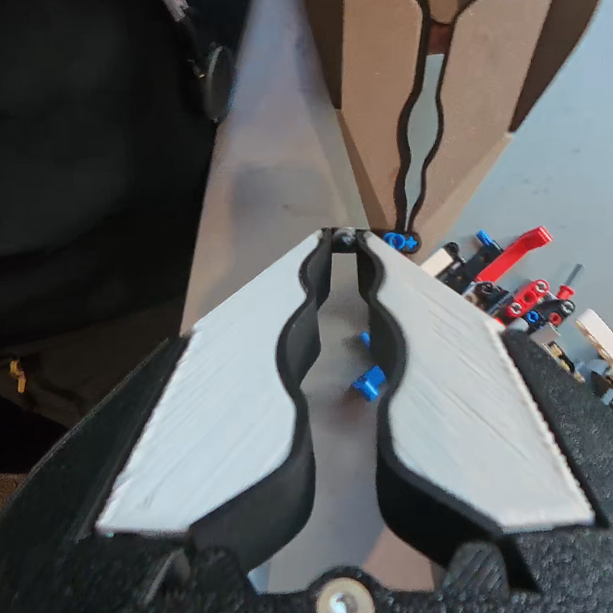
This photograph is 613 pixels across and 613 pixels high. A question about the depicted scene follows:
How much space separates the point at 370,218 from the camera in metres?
0.185

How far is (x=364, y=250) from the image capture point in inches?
4.89

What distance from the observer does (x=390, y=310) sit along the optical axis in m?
0.102

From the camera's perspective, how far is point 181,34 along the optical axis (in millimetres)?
203

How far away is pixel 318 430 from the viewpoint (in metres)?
0.249

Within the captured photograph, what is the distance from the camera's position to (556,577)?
0.057m

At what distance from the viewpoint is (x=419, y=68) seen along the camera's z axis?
0.154 m
